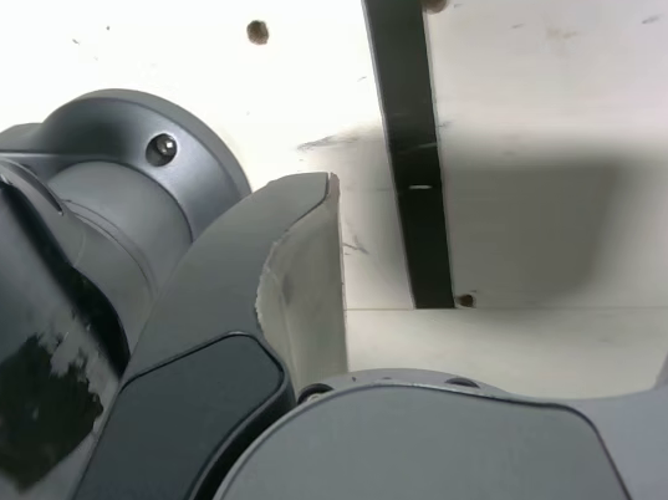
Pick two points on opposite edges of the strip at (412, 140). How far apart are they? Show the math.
True span ≈ 2.0 cm
Edge pixels: (386, 143), (437, 138)
Apparent span = √((437 - 386)² + (143 - 138)²) = 51 px
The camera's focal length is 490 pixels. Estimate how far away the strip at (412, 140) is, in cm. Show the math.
Distance from the camera = focal length × true span / apparent span = 490 × 2.0 / 51 = 19.2 cm
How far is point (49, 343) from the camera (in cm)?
14.0
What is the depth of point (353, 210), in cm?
21.4
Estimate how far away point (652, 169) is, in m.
0.178
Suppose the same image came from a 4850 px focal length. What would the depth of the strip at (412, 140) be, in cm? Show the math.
Distance from the camera = focal length × true span / apparent span = 4850 × 2.0 / 51 = 190.2 cm
